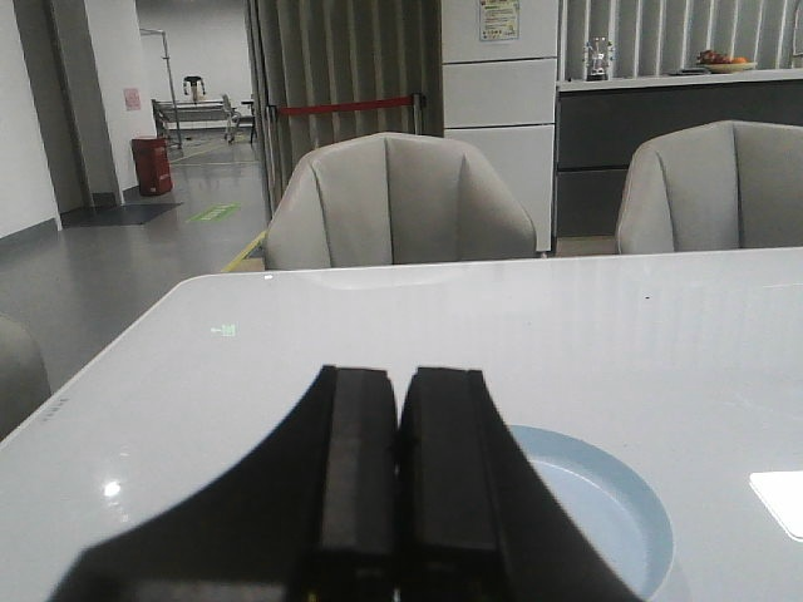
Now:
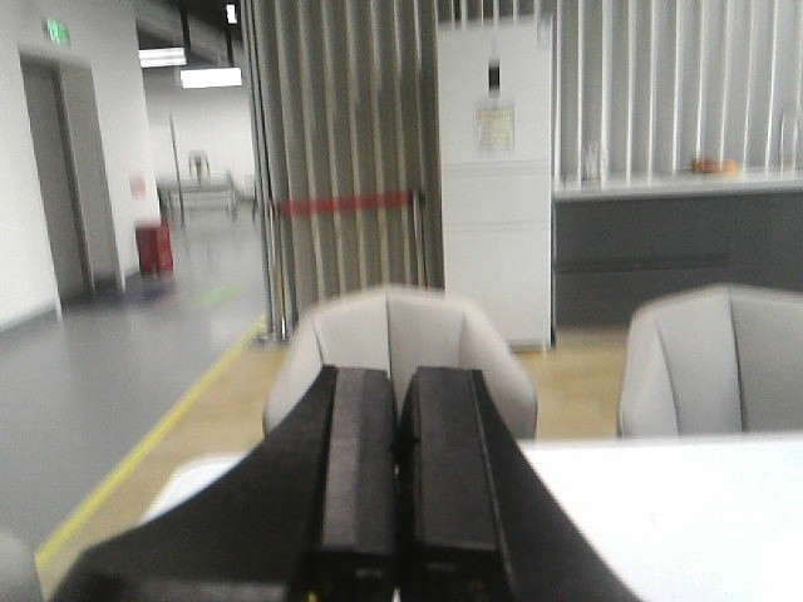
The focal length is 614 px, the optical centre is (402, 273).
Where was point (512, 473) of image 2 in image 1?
on the gripper
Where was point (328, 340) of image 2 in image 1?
[326, 181]
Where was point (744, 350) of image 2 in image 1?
[746, 176]
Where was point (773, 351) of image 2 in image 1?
[775, 176]
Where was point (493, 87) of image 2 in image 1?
out of view
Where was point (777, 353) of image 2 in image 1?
[779, 177]
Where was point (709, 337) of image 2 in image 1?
[711, 163]
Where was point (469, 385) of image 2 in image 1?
on the gripper
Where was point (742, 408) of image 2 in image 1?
[741, 233]
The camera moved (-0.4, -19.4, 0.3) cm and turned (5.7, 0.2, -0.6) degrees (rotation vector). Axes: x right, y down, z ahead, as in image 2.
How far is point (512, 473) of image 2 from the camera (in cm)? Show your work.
Same point in image 1: it moves with the camera, so can't triangulate
Depth ≈ 8.5 cm
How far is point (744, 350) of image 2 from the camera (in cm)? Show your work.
Same point in image 1: (746, 176)
Lens distortion: small
With the camera's turn undone = (746, 176) rotated by (-5.7, -0.2, 0.6) degrees = (740, 242)
Parallax in y = 242 - 350 = -108 px
Pixels from centre = 242 - 273 = -31 px
Depth = (focal length · move down - pixels from centre · move ahead) / parallax = (614 · (-19.4) - (-31) · 0.3) / (-108) = (-11911.6 - (-9.3)) / (-108) = -11902.3 / (-108) = 110.2 cm
